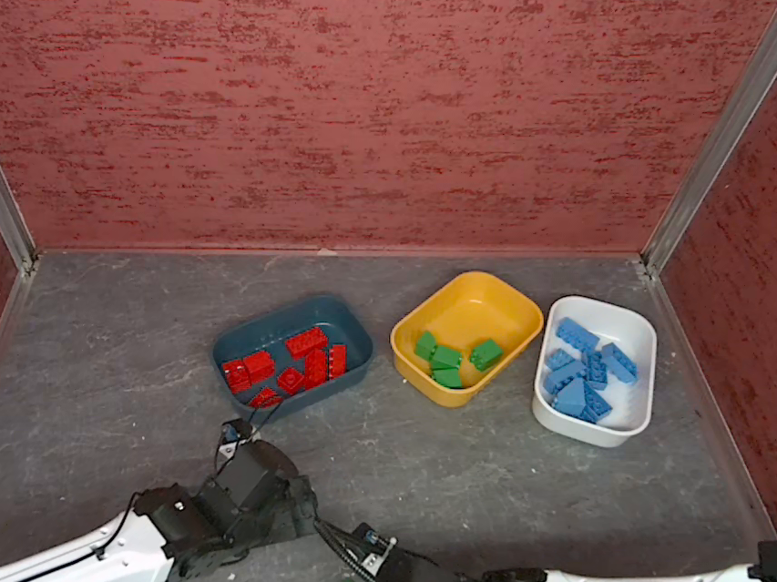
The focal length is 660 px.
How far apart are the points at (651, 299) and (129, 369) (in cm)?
93.8
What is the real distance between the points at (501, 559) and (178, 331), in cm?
61.9
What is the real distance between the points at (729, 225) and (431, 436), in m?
0.60
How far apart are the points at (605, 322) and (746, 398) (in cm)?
23.4
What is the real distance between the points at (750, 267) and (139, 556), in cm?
97.6
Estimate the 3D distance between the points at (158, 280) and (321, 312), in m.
0.33
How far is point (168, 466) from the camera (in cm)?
97.1
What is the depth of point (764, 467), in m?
0.98
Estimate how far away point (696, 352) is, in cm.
115.7
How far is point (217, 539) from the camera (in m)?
0.61
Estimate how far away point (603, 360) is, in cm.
104.4
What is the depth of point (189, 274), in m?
1.21
